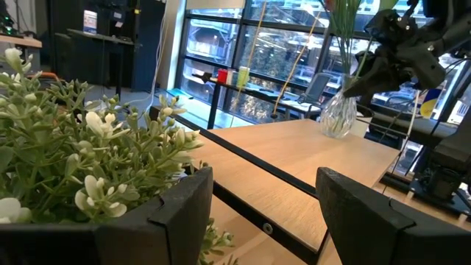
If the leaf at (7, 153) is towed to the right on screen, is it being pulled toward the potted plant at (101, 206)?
yes

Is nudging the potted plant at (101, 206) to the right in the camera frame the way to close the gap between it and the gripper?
yes

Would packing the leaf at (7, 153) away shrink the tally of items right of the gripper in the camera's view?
no

